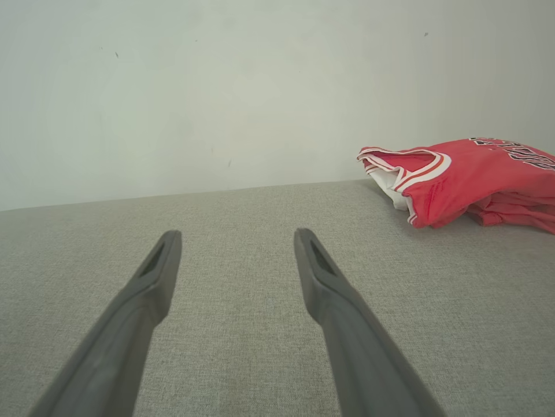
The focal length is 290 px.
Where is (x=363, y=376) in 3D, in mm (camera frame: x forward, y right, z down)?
(62, 19, 37)

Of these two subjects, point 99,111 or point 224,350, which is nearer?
point 224,350

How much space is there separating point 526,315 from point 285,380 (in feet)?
0.62

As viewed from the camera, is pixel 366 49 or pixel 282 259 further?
pixel 366 49

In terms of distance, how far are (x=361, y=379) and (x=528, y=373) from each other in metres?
0.20

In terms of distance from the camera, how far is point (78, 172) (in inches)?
25.68

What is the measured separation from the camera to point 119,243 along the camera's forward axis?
1.096ft

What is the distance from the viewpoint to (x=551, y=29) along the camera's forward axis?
0.55 metres

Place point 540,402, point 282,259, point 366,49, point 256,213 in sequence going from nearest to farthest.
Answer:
point 540,402
point 282,259
point 256,213
point 366,49

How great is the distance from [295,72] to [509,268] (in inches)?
18.81

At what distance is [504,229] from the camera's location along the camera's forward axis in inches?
12.60

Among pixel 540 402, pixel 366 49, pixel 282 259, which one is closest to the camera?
pixel 540 402

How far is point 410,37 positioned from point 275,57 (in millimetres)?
247

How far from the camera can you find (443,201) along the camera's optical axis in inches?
11.16

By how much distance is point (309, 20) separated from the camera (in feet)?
1.79

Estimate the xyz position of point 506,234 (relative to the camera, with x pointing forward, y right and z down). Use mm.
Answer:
(312, 238, 28)

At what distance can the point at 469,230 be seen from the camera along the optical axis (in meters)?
0.32

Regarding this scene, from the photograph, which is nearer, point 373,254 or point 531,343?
point 531,343

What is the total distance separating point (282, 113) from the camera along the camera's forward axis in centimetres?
60.7

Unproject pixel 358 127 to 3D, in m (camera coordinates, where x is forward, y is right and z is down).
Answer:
(0.620, 0.166, -0.166)

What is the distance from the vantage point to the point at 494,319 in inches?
8.57

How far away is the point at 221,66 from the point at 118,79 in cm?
21.8

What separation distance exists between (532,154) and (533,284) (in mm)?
173
